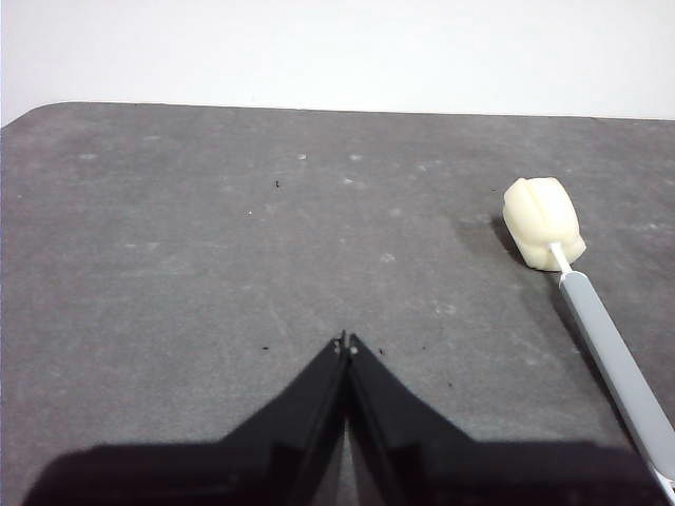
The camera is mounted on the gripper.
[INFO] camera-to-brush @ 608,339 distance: 29.3 cm
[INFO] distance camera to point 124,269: 35.5 cm
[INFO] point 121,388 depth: 26.1 cm
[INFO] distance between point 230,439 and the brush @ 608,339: 27.9 cm
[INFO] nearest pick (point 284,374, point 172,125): point 284,374
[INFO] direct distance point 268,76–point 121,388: 53.7 cm
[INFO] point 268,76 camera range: 68.7 cm
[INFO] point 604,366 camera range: 28.4 cm
